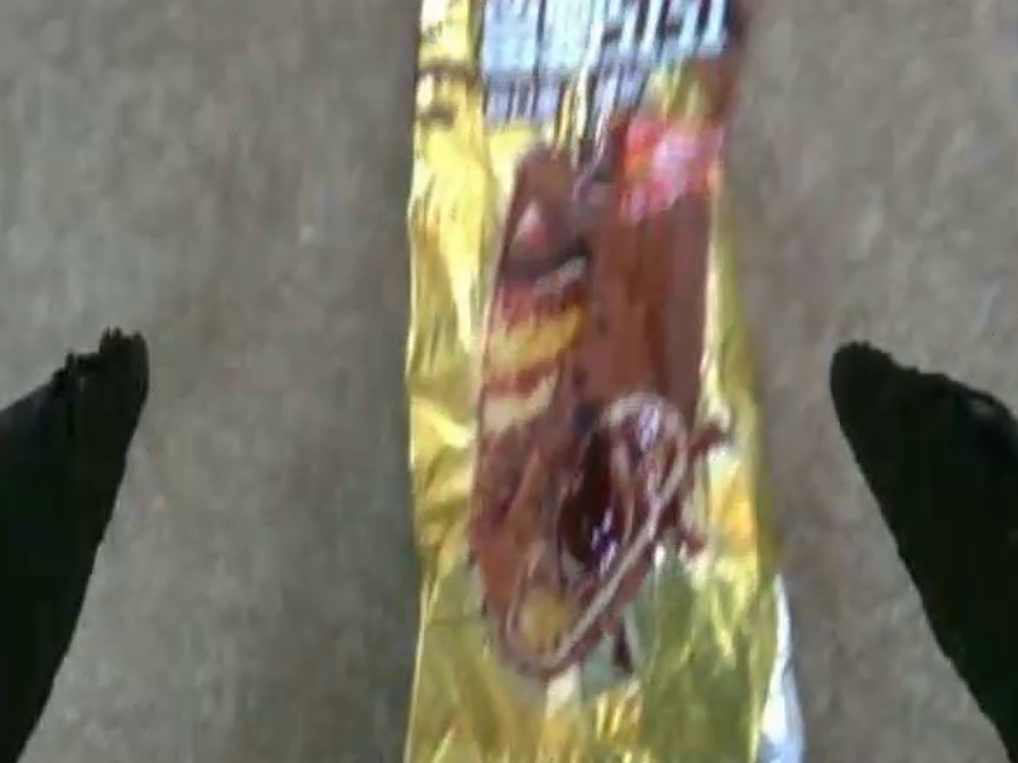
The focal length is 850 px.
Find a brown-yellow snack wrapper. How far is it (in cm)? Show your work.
Location: (589, 367)
Opposite edges: (407, 333), (747, 333)
Apparent span = 747 − 407 = 340 px
Real span ≈ 7.0 cm
Distance = focal length × real span / apparent span = 850 × 7.0 / 340 = 17.5 cm
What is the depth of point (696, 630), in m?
0.155
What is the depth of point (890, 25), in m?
0.202
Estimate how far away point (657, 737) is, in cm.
15.1
